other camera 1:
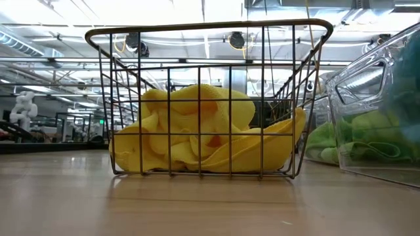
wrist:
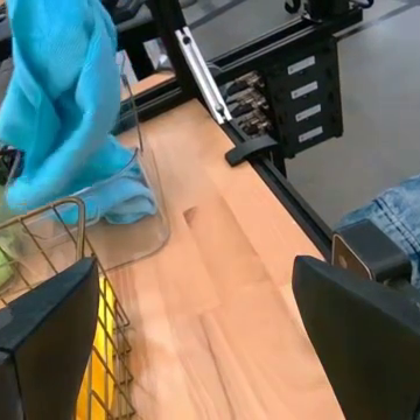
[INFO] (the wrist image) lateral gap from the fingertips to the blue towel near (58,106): Left: 10.7 centimeters.
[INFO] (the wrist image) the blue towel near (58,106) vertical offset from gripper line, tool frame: Up: 2.9 centimeters.
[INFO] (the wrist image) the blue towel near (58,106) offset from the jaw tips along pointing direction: 27.4 centimeters.
